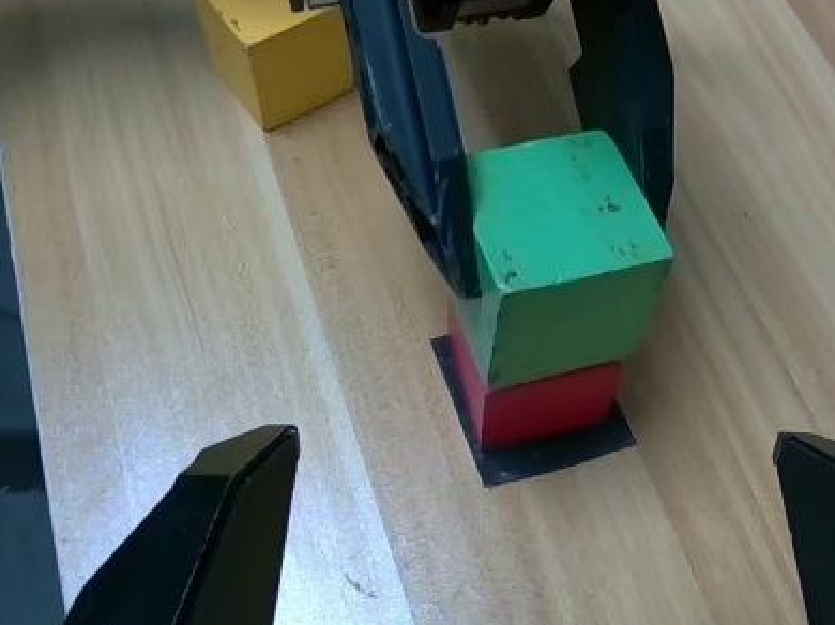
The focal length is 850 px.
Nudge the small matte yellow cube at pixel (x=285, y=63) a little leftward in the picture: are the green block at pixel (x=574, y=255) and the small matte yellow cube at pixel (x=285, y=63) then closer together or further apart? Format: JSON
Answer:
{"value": "further apart"}
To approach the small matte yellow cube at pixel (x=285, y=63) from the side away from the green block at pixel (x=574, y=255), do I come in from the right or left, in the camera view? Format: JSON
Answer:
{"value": "left"}
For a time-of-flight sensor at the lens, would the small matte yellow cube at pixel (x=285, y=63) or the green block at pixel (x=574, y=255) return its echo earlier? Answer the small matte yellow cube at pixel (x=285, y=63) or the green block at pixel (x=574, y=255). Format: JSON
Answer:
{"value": "the green block"}
